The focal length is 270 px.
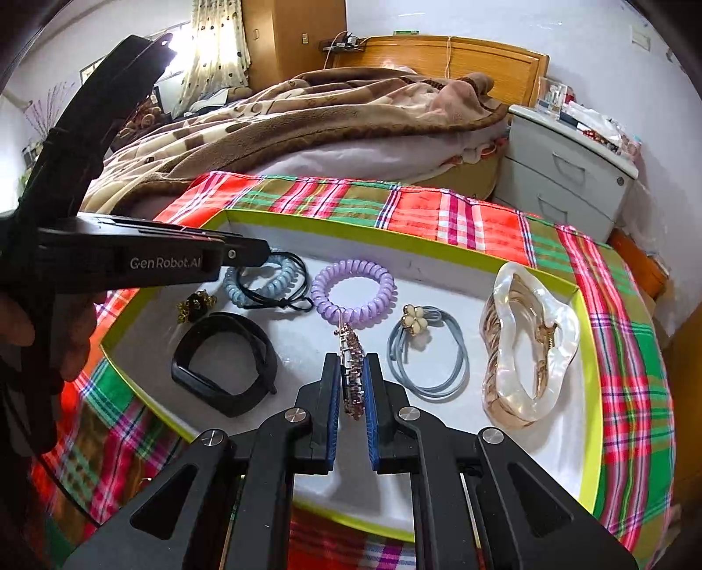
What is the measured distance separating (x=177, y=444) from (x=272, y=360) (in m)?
0.076

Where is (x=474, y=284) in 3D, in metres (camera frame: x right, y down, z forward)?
(0.081, -0.006, 0.161)

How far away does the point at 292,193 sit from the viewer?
26.9cm

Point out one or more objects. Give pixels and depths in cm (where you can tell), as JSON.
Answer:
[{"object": "cream flower", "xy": [428, 350], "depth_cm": 14.4}, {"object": "purple coil tie", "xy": [353, 291]}, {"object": "gold-and-black ornament", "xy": [195, 304], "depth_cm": 15.5}, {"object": "black band", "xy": [224, 364]}, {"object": "slim rhinestone hair clip", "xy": [350, 342], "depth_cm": 14.1}]

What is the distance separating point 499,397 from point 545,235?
20.0 cm

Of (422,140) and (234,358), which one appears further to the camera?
(422,140)

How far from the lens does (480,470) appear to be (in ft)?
0.178

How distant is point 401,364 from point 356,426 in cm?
4.1

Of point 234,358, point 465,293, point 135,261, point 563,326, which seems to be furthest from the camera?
point 465,293

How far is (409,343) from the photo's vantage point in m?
0.147

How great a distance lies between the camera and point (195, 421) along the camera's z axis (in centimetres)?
11.7

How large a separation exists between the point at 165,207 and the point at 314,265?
0.355 metres

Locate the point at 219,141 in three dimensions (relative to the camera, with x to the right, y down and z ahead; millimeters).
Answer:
(-239, -281, 398)

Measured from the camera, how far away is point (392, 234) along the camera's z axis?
16.6 centimetres

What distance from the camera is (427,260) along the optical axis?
0.167 m

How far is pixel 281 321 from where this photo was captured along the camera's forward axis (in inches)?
6.33

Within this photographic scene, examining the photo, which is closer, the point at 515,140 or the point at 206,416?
the point at 206,416

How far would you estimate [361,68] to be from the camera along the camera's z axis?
0.943m
